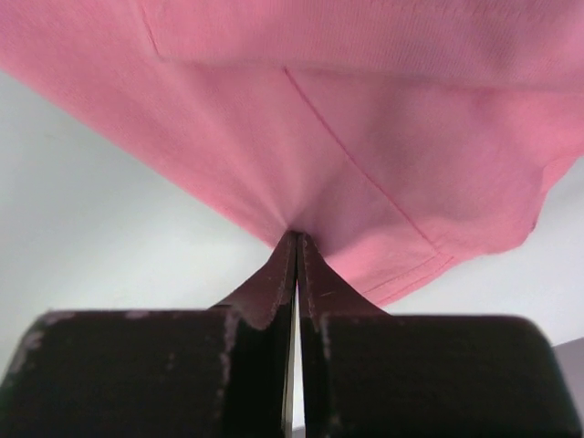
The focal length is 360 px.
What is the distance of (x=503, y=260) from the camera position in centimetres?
16.1

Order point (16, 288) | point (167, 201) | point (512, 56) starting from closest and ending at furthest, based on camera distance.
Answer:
point (512, 56)
point (167, 201)
point (16, 288)

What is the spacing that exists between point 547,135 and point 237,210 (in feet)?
0.39

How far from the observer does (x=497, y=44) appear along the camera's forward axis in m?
0.09

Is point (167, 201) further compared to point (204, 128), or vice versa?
point (167, 201)

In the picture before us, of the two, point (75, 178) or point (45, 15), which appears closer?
point (45, 15)

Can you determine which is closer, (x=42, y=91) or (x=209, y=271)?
(x=42, y=91)

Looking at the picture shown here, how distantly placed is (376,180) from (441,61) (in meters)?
0.05

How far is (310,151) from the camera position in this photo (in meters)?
0.12

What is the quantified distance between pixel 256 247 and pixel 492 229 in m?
0.10

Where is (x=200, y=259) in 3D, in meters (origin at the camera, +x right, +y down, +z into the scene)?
(-0.045, 0.017, 0.174)

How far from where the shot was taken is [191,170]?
0.13m

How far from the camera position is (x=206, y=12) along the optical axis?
9.3cm

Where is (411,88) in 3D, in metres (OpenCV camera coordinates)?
(0.039, -0.043, 0.104)

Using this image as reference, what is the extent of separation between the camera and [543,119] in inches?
4.28

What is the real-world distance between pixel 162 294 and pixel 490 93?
0.18 m

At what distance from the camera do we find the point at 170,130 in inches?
4.67

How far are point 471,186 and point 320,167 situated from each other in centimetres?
5.5

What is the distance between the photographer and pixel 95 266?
17.1 cm

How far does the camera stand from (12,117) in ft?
0.38

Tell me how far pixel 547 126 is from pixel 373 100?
0.06m

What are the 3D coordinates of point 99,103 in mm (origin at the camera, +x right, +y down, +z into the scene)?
(-62, -41, 111)

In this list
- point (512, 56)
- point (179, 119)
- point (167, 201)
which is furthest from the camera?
point (167, 201)
